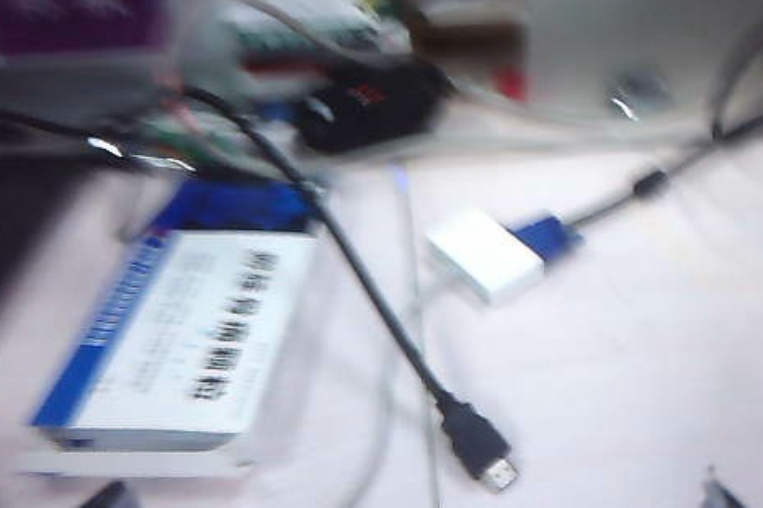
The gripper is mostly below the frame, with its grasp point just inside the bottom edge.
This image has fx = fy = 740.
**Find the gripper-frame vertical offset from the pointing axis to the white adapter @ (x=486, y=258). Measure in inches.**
It's 6 in down in the gripper's frame.

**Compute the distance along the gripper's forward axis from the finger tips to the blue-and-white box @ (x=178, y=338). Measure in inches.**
The blue-and-white box @ (x=178, y=338): 9 in.

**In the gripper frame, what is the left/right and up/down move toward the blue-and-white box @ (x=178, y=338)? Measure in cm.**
Shift 14 cm left and 16 cm down.

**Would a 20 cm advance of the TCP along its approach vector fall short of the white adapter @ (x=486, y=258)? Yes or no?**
yes

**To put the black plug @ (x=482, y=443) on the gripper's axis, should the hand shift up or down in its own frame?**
Shift down.

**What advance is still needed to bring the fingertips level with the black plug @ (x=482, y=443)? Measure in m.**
That'd be 0.17 m.

